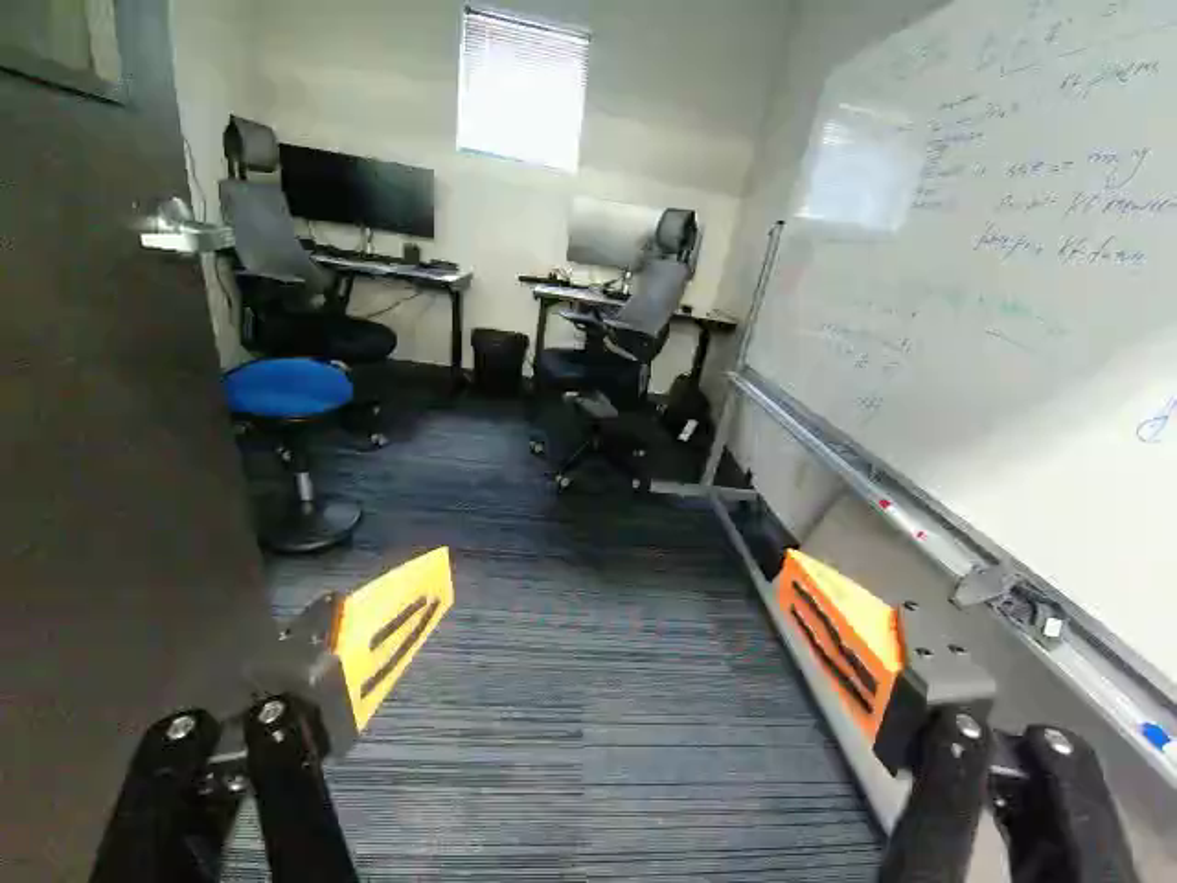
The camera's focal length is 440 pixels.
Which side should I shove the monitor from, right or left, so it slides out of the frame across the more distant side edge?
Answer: left
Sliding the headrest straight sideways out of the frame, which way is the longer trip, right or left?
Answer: right
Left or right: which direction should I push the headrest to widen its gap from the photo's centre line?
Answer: left
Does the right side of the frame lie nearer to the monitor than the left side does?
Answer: no
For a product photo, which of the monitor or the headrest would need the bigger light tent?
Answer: the monitor
